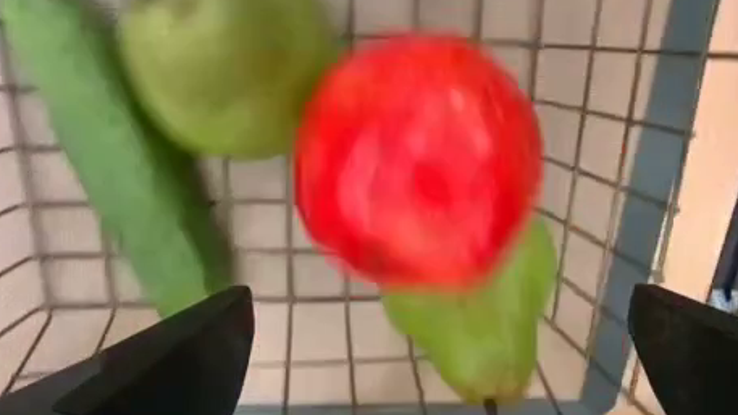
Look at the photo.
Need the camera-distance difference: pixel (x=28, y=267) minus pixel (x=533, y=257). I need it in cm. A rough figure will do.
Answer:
by 4 cm
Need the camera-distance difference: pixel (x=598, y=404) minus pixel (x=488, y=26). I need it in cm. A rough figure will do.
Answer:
by 7 cm
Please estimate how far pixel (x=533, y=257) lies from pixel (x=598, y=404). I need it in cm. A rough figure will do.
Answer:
Somewhere around 16 cm.
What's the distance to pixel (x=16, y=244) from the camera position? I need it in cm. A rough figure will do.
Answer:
I'd estimate 24 cm.
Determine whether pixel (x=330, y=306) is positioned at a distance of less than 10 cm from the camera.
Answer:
no
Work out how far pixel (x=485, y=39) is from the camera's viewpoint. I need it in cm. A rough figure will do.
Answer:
Approximately 23 cm.
